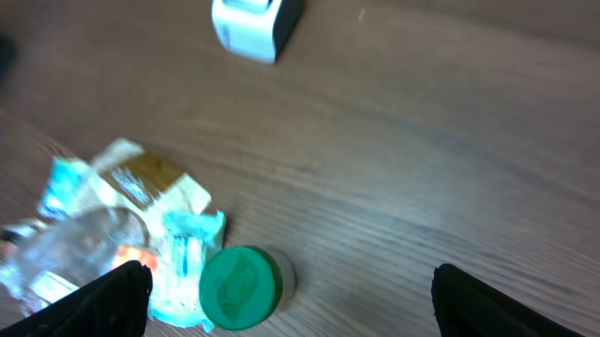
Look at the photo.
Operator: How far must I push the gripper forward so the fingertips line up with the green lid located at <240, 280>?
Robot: roughly 0.11 meters
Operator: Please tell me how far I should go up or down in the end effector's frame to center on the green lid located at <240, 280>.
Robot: down by 0.11 meters
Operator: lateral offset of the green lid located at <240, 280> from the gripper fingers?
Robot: left by 0.05 meters
